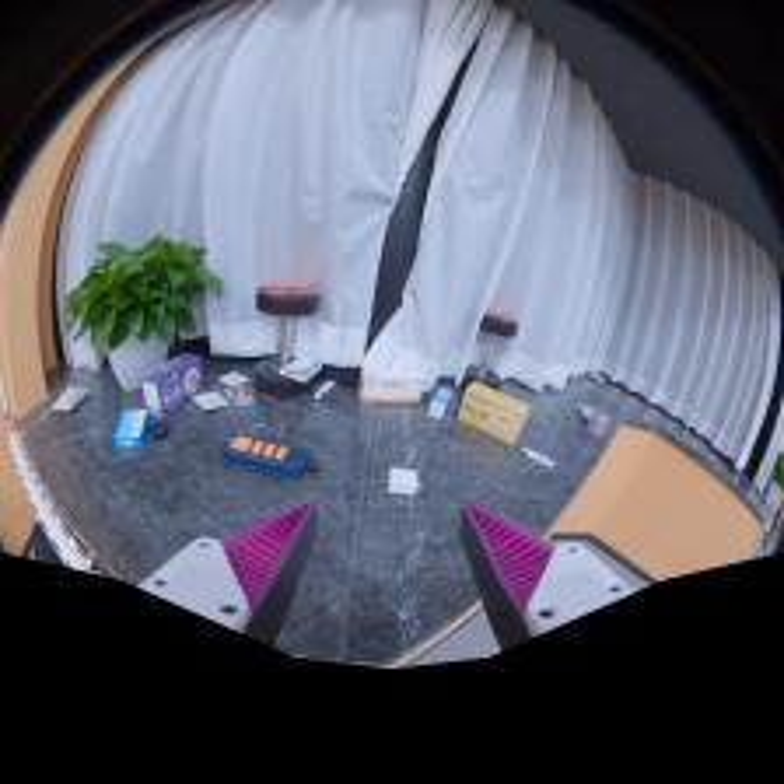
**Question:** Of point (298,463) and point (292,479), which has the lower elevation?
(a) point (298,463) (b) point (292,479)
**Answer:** (b)

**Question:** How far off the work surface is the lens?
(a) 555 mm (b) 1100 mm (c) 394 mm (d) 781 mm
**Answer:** (c)

